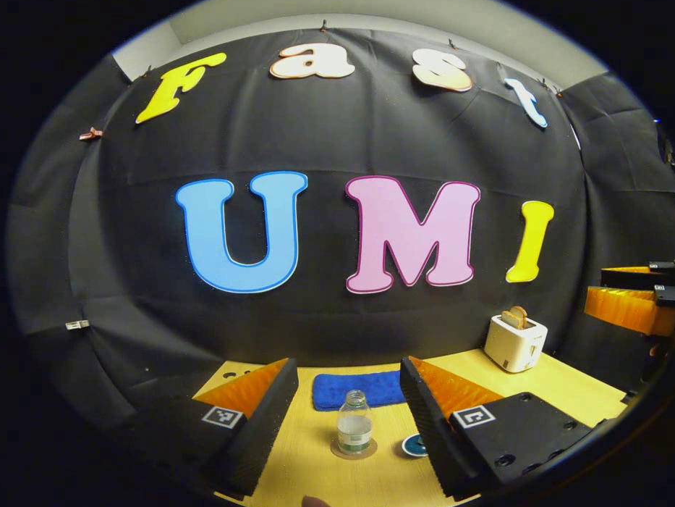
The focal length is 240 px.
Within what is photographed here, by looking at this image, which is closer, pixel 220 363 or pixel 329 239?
pixel 329 239

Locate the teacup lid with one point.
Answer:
[414, 446]

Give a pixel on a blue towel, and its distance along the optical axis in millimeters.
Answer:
(357,382), 540 millimeters

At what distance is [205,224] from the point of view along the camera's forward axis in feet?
1.57

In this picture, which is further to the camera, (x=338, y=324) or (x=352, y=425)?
(x=338, y=324)

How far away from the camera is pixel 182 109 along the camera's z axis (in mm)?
443

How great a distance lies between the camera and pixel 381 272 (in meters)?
0.52

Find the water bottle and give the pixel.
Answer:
(354, 424)

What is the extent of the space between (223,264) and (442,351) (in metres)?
0.70

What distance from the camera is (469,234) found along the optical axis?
1.712 ft

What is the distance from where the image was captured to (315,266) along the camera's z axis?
0.51m

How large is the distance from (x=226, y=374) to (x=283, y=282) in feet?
1.43

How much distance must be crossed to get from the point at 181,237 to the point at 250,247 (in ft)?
0.66

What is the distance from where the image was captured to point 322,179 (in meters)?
0.49

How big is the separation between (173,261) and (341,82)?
698 millimetres

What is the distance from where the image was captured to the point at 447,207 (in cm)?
50.8

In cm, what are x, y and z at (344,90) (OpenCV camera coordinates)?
(1.5, -48.7, 46.6)

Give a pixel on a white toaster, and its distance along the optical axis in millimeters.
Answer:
[516, 340], 462 millimeters

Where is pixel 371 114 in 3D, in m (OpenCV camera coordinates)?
(0.082, -0.392, 0.476)

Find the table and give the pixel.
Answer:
(574, 384)

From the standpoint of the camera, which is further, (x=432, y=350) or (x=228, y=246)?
(x=432, y=350)

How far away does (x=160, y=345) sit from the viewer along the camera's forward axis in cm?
54.5
